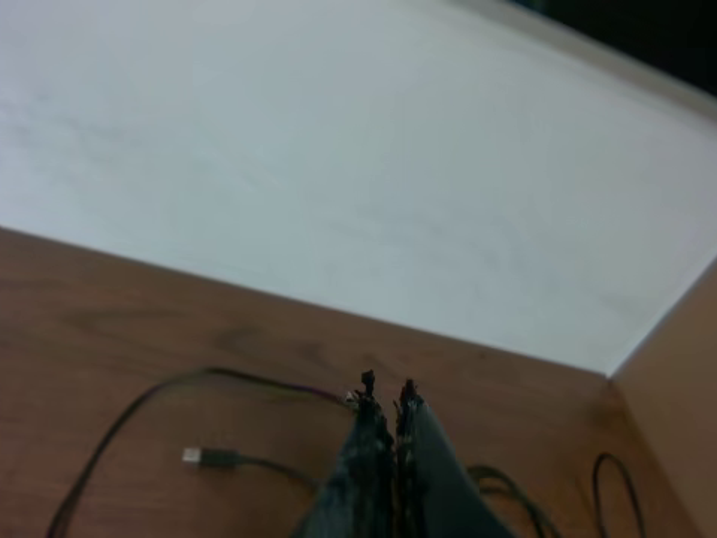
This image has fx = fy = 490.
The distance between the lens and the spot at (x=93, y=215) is 0.523 meters.
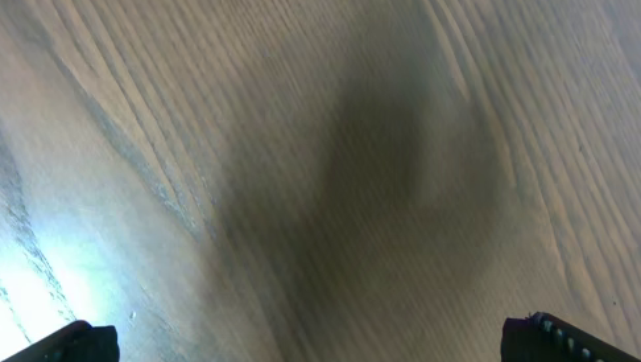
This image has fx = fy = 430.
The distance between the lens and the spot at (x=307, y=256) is 0.232 meters.
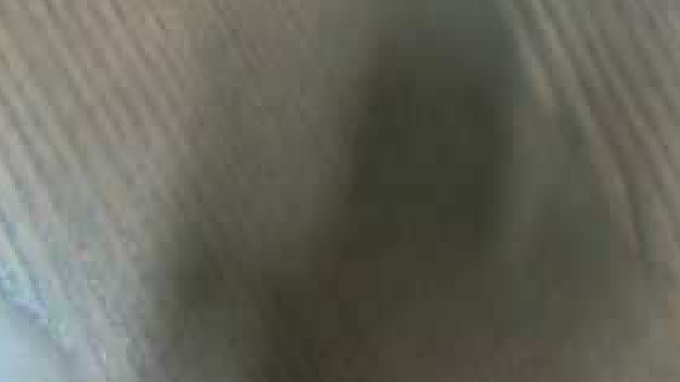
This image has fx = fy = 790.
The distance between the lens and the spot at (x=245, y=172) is 0.248 meters.
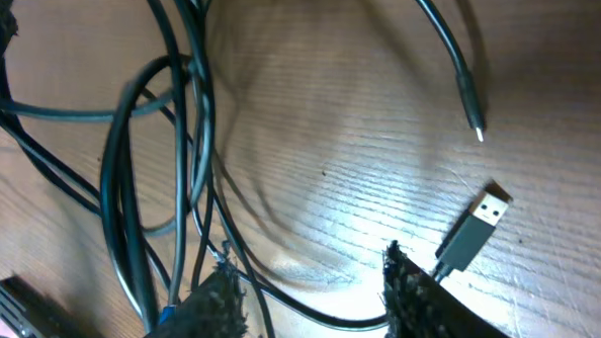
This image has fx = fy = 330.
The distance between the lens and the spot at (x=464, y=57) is 0.149 meters.
